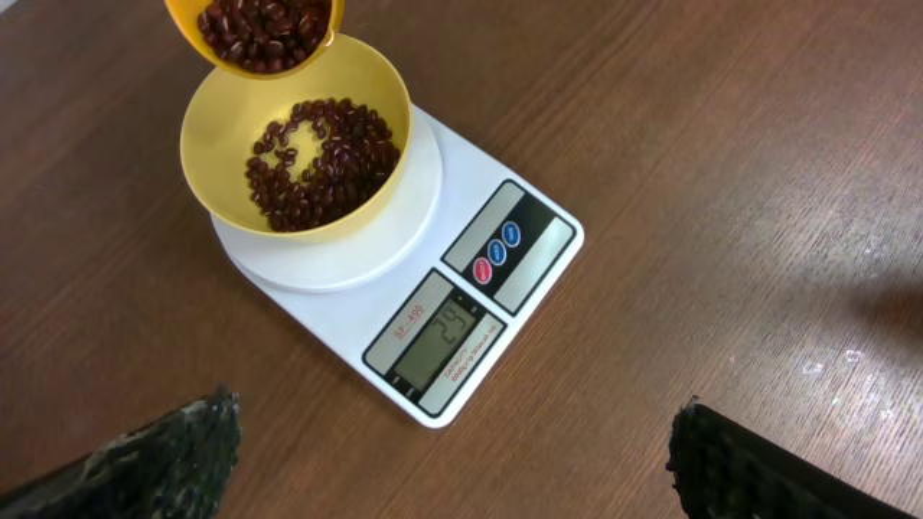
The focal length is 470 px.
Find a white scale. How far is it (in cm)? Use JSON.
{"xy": [418, 293], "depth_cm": 27.5}
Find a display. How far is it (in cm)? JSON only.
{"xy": [443, 333], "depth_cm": 27.2}
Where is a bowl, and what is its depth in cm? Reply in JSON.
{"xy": [235, 105], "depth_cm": 26.3}
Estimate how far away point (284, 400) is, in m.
0.28
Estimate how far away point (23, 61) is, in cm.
36.5
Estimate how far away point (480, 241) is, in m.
0.28
